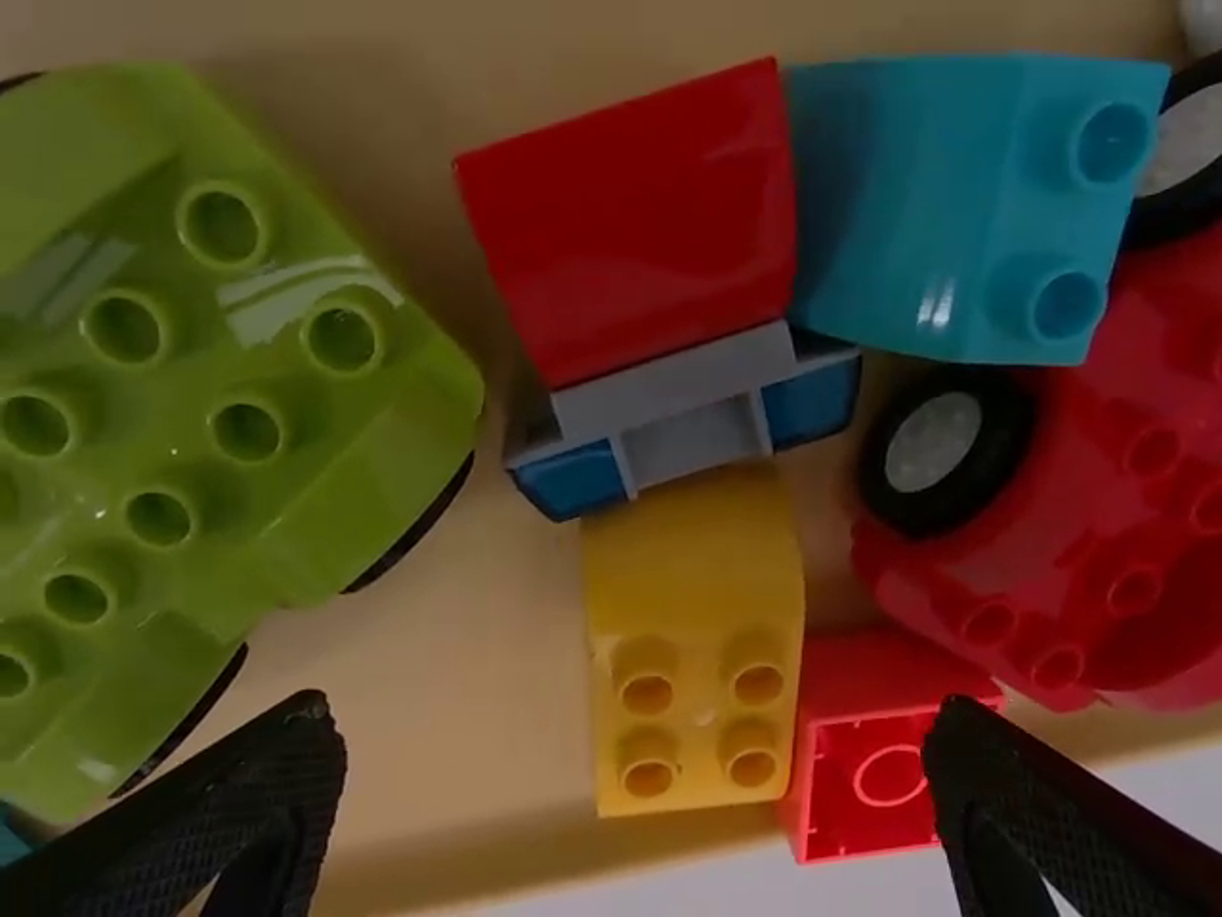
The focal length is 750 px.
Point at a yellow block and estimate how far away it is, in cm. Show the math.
Location: (694, 639)
Endpoints: (589, 647), (803, 634)
Span in pixels = sqrt((803 - 589)^2 + (647 - 634)^2) = 214 px
True span: about 3.1 cm
Depth = focal length * true span / span in pixels = 750 * 3.1 / 214 = 10.9 cm
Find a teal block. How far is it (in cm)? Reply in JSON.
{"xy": [972, 201], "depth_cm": 7.9}
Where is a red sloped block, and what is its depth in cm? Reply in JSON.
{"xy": [638, 220], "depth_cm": 7.8}
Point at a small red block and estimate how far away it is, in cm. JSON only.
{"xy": [869, 755], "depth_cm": 11.9}
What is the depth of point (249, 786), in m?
0.073
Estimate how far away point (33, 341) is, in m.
0.080
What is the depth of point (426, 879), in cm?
14.1
